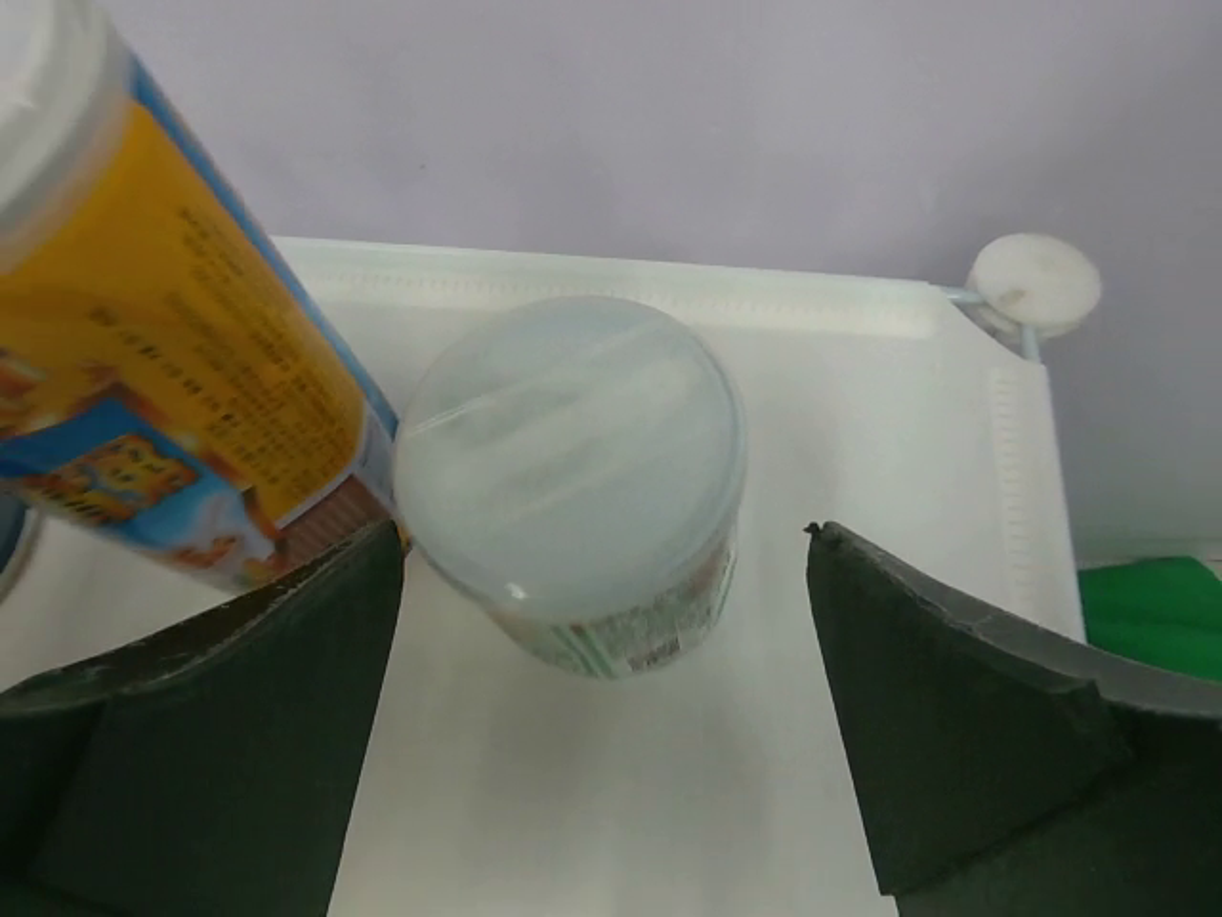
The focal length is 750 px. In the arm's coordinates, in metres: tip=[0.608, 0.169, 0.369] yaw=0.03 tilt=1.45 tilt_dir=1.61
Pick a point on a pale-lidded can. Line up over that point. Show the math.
Pale-lidded can: at (573, 478)
Going straight down, the gripper lands at: (601, 545)
Gap right in the image ≈ -0.004 m
Gap up in the image ≈ 0.004 m
Image right, in the arm's axes = (cos(yaw), sin(yaw)) = (cos(0.03), sin(0.03)) = (1.000, 0.030)
Image up, in the arm's axes = (-sin(yaw), cos(yaw)) = (-0.030, 1.000)
Move = gap right × image right + gap up × image up = -0.004 × (1.000, 0.030) + 0.004 × (-0.030, 1.000) = (-0.004, 0.004) m
Goal = tip + move = (0.608, 0.169) + (-0.004, 0.004) = (0.604, 0.173) m
Length of the move = √((-0.004)² + 0.004²) = 0.006 m
Already lined up (within 0.02 m)? 0.006 < 0.02, so yes
